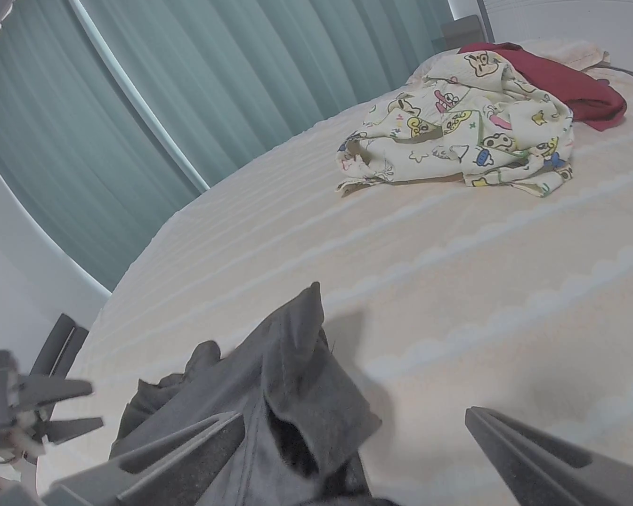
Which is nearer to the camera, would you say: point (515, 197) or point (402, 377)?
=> point (402, 377)
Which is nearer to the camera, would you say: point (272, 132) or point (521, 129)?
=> point (521, 129)
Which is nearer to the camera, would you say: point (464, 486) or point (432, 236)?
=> point (464, 486)
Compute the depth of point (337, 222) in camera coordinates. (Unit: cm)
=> 30.4
